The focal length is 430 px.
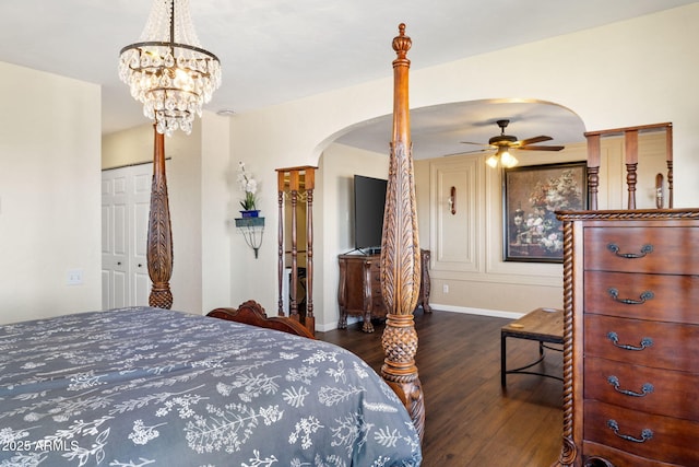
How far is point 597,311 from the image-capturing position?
1.94 metres

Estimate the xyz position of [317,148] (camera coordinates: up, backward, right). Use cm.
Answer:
(78, -397, -30)

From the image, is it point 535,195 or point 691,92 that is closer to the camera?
point 691,92

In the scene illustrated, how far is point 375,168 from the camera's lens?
6363 mm

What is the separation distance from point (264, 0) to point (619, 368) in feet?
8.15

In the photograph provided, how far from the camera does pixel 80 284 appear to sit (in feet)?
11.6

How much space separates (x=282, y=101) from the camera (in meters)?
4.12

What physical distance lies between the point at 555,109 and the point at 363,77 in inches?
78.1

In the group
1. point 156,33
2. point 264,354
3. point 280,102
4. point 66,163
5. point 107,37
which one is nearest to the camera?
point 264,354

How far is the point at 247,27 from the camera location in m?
2.62

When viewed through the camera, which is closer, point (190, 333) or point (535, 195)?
point (190, 333)

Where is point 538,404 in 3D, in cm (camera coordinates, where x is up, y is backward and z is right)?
(-120, -305, 134)

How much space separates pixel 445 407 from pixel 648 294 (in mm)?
1600

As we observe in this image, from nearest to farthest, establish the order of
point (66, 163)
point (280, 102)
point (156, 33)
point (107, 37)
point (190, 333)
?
point (190, 333)
point (156, 33)
point (107, 37)
point (66, 163)
point (280, 102)

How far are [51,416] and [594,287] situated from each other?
2.03m

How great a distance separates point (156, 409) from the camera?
102cm

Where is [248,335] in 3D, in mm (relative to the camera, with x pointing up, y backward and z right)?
(-407, -1731, -404)

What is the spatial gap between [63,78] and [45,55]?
441 mm

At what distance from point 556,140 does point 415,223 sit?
4.75 meters

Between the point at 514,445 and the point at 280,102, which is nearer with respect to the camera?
the point at 514,445

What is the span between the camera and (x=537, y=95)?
2801 millimetres

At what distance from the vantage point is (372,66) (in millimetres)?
3209

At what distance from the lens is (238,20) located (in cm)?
252
